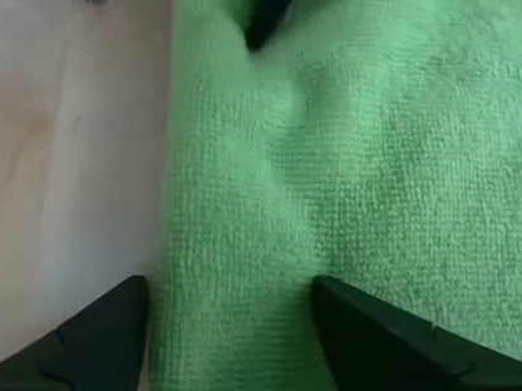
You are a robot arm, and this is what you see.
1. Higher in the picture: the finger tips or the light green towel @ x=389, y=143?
The light green towel @ x=389, y=143
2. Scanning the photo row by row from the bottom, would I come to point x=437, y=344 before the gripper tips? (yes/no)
Yes
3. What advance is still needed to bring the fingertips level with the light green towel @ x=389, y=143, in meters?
0.013
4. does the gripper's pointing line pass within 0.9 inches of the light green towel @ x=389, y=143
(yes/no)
No
